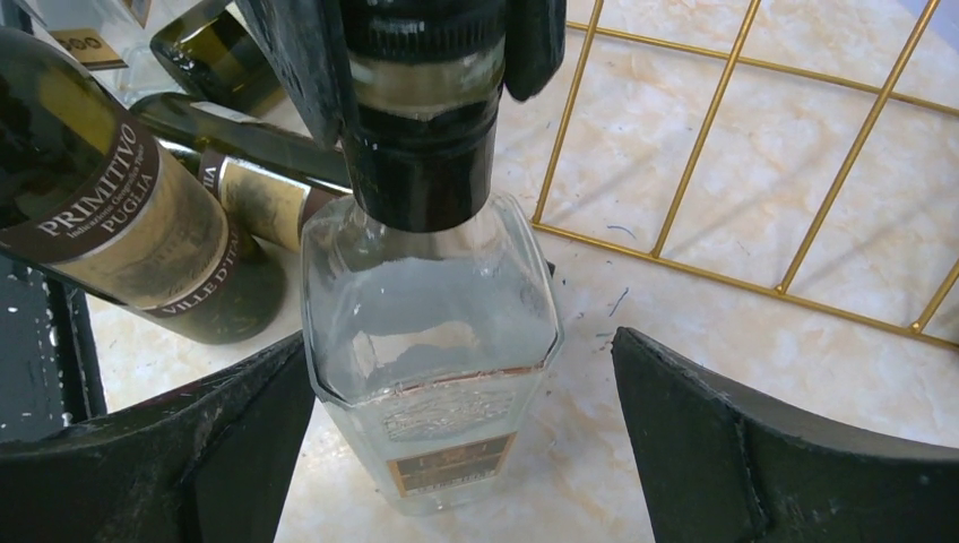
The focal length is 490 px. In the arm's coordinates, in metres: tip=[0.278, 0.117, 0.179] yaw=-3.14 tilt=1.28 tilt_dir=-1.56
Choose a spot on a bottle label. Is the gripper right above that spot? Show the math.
Bottle label: pixel (85, 44)
Spot straight below the gripper: (467, 342)
Offset right in the picture ≈ -0.278 m
Offset up in the picture ≈ 0.246 m
Picture right, in the arm's axes = (cos(yaw), sin(yaw)) = (cos(-3.14), sin(-3.14)) = (-1.000, -0.002)
Picture up, in the arm's axes = (-sin(yaw), cos(yaw)) = (0.002, -1.000)
Move = offset right · picture right + offset up · picture up = -0.278 · (-1.000, -0.002) + 0.246 · (0.002, -1.000) = (0.278, -0.245) m
New position = tip + move = (0.278, 0.117) + (0.278, -0.245) = (0.556, -0.128) m
Length of the move = √(0.278² + (-0.245)²) = 0.371 m
Lined up (within 0.02 m)? 0.371 ≥ 0.02, so no
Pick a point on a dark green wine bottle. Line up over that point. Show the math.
Dark green wine bottle: pixel (205, 48)
Spot straight below the gripper: (467, 342)
Offset right in the picture ≈ -0.190 m
Offset up in the picture ≈ 0.241 m
Picture right, in the arm's axes = (cos(yaw), sin(yaw)) = (cos(-3.14), sin(-3.14)) = (-1.000, -0.002)
Picture up, in the arm's axes = (-sin(yaw), cos(yaw)) = (0.002, -1.000)
Move = offset right · picture right + offset up · picture up = -0.190 · (-1.000, -0.002) + 0.241 · (0.002, -1.000) = (0.190, -0.241) m
New position = tip + move = (0.278, 0.117) + (0.190, -0.241) = (0.468, -0.124) m
Length of the move = √(0.190² + (-0.241)²) = 0.307 m
Already lined up (within 0.02 m)? 0.307 ≥ 0.02, so no
